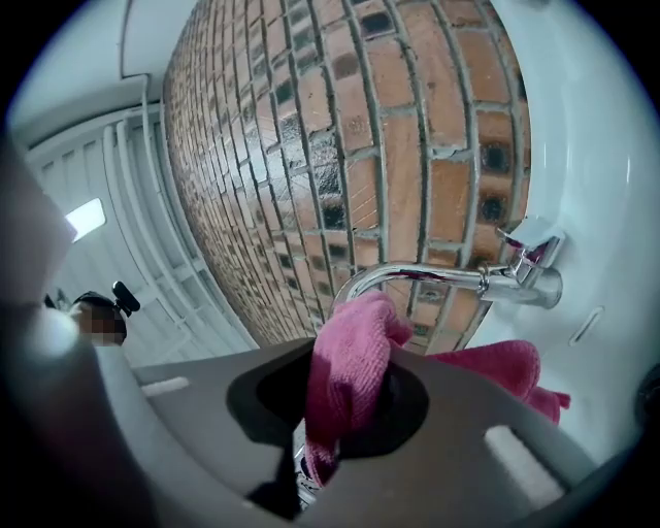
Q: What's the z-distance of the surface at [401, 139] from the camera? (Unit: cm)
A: 16.2 centimeters.
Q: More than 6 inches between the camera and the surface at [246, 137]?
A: Yes.
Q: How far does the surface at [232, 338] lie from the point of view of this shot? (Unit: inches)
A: 67.0 inches.
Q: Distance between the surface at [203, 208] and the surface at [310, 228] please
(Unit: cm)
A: 66.9 centimeters.
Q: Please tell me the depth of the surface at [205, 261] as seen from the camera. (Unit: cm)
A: 107.1 centimeters.
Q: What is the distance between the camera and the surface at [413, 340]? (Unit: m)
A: 0.314 meters.
